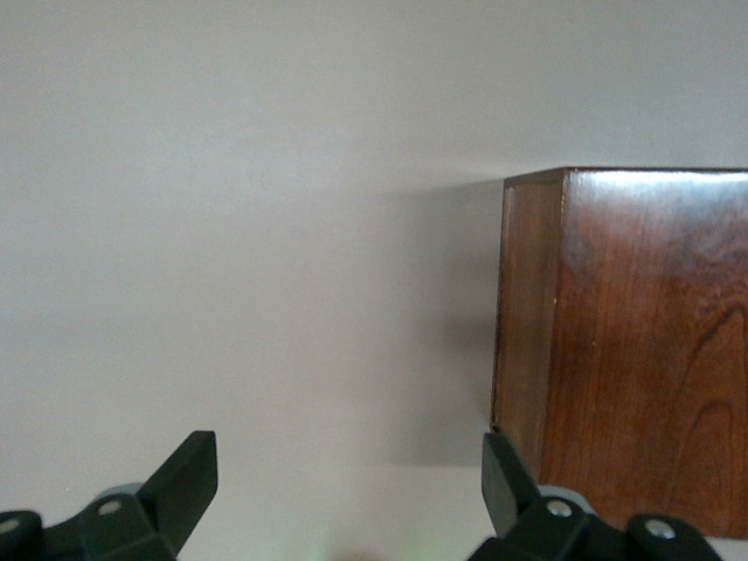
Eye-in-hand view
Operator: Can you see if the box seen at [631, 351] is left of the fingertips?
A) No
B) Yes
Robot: A) No
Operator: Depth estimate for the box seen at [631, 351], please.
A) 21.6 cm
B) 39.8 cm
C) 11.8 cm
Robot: B) 39.8 cm
